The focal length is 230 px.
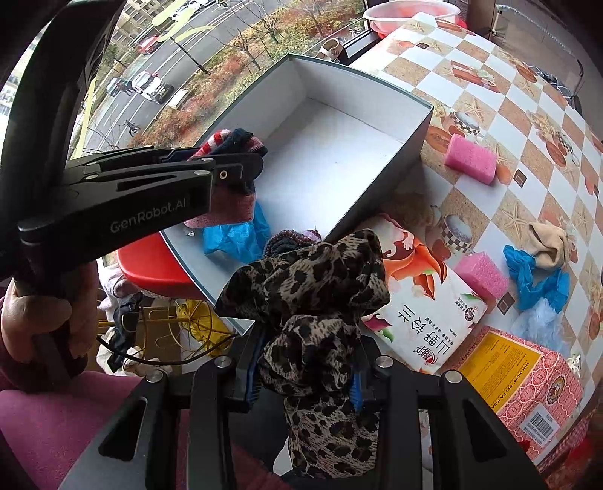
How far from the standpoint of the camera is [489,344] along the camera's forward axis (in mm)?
174

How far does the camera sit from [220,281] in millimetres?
251

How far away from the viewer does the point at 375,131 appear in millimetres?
276

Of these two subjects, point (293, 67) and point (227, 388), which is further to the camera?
point (293, 67)

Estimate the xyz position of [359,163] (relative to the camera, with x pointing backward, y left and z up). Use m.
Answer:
(-0.279, -0.072, 0.123)

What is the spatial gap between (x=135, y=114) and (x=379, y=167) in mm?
4374

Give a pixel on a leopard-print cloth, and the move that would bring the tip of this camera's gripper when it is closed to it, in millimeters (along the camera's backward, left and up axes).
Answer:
(313, 301), offset (41, -2, 20)

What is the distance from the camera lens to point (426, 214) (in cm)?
25.0

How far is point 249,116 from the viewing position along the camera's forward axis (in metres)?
0.27

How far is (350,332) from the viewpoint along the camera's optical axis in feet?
0.28

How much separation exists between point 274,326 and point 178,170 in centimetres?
8.4

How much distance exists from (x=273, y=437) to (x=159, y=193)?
0.38 metres

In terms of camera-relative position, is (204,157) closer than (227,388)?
No

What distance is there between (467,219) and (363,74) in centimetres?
21.0

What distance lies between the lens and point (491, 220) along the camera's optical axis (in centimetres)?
22.1

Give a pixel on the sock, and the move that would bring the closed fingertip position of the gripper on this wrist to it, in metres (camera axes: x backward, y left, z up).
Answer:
[226, 143], offset (0.001, 0.050, 0.109)

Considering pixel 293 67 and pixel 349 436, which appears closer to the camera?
pixel 349 436

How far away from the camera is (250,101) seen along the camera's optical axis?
0.25 meters

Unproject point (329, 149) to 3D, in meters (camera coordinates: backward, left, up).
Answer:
(-0.292, -0.035, 0.147)
